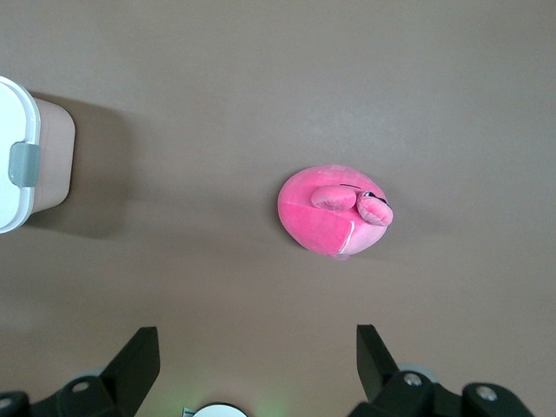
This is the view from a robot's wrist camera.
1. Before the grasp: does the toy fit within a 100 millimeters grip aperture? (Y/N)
N
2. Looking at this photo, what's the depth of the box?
approx. 482 millimeters
